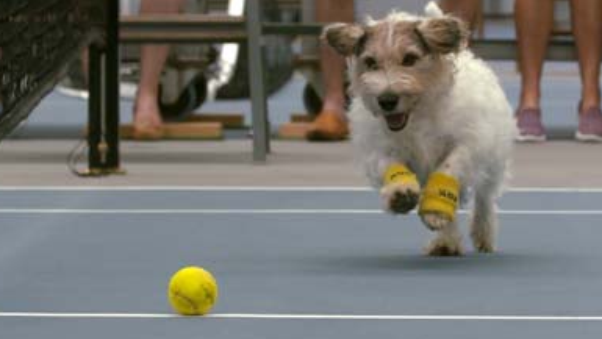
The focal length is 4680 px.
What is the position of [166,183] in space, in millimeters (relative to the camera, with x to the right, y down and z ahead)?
(-481, 50, 16756)

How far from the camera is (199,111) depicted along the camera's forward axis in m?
26.7

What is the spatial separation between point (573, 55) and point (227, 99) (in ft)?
23.4

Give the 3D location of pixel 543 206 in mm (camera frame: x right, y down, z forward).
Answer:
(786, 122, 15166)

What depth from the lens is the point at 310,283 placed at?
11047 millimetres

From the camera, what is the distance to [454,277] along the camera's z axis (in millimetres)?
11447

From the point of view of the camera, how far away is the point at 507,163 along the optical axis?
41.6 feet

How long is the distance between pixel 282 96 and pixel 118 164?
14.1 meters

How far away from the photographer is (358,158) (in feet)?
40.8

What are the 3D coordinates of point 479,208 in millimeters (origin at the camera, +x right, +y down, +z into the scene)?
(488, 107, 12805)

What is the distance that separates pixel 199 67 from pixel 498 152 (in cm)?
1040

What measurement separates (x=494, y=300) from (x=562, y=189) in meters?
5.83

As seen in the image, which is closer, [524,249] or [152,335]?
[152,335]

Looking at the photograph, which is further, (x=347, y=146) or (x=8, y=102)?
(x=347, y=146)

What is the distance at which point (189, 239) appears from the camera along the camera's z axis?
1309cm

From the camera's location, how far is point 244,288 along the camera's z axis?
10.9 meters

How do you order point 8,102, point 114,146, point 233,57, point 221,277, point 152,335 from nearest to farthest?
1. point 152,335
2. point 221,277
3. point 8,102
4. point 114,146
5. point 233,57

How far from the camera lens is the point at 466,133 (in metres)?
12.2

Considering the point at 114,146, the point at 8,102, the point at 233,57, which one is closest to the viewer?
the point at 8,102

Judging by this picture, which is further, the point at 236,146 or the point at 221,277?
the point at 236,146

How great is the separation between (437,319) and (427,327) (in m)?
0.26

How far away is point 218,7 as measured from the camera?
31990 mm

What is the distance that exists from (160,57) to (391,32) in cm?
904
